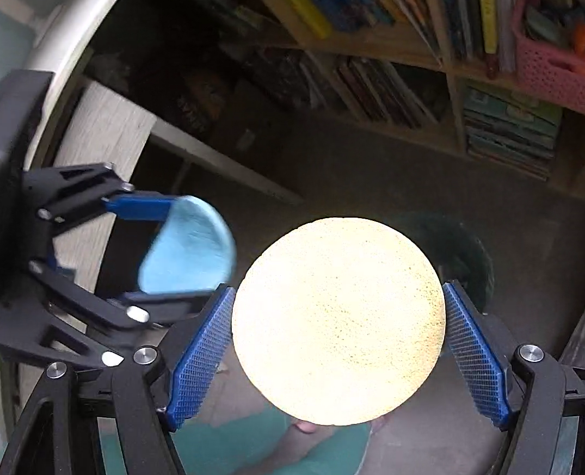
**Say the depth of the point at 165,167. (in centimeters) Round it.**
106 centimeters

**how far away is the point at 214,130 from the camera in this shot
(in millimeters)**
767 millimeters

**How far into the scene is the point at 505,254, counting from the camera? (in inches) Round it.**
26 inches

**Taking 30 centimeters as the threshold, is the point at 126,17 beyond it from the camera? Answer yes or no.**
yes

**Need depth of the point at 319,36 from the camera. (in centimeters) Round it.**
55 centimeters

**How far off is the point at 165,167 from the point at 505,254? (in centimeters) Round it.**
105 centimeters

